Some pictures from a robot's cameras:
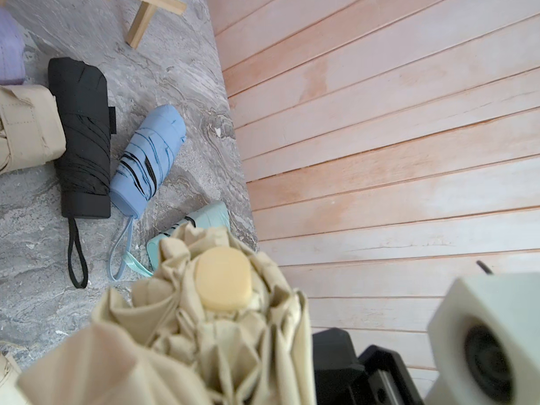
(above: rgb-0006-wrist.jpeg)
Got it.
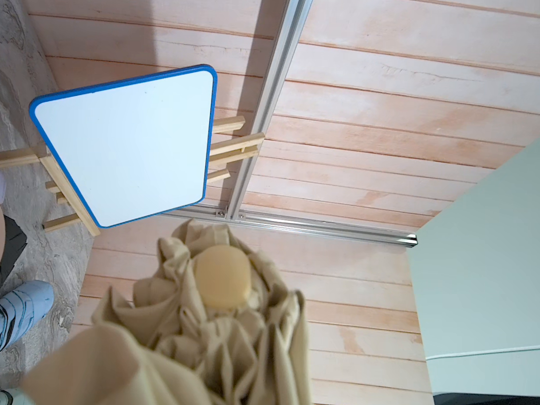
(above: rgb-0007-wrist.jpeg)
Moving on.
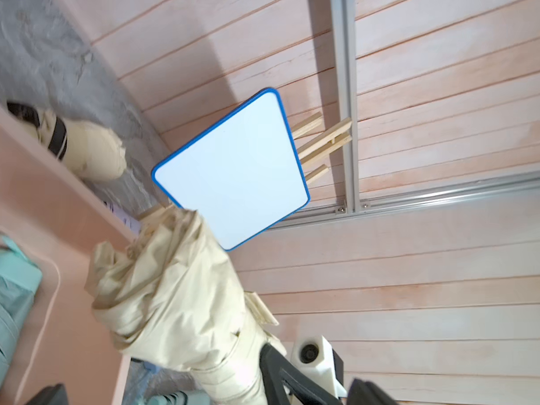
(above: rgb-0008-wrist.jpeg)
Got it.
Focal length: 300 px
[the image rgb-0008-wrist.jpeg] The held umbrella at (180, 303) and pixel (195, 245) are 2.9 centimeters apart.
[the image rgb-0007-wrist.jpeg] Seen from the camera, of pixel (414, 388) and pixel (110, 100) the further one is pixel (414, 388).
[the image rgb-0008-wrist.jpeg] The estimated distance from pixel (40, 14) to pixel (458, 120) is 75.1 centimeters.
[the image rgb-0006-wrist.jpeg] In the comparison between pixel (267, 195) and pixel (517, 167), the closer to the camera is pixel (517, 167).
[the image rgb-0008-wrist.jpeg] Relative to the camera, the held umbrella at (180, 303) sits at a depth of 14.6 centimeters.
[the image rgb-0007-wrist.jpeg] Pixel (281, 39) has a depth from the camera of 44.9 centimeters.
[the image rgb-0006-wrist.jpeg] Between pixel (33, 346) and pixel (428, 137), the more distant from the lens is pixel (428, 137).
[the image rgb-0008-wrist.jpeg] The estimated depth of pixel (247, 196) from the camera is 52.9 centimeters.
